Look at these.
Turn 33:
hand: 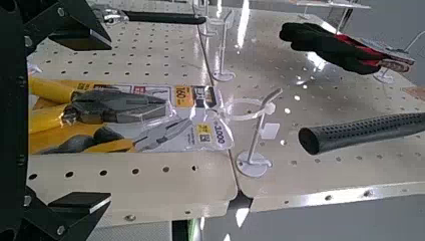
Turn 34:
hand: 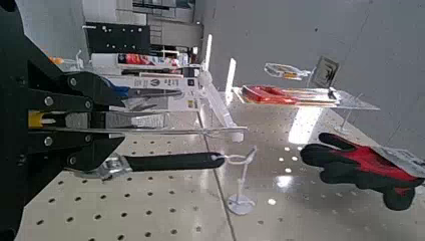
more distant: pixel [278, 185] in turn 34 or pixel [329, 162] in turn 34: Pixel [278, 185] in turn 34.
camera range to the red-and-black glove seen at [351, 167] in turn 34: 10.1 inches.
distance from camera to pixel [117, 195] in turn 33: 7.5 inches.
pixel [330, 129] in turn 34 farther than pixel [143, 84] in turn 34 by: 5.9 inches.
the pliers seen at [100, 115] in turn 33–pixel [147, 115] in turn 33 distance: 1.2 inches.
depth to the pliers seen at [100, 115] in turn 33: 5.5 inches.
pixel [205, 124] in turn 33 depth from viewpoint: 6.3 inches.
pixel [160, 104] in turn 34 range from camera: 13.9 inches.
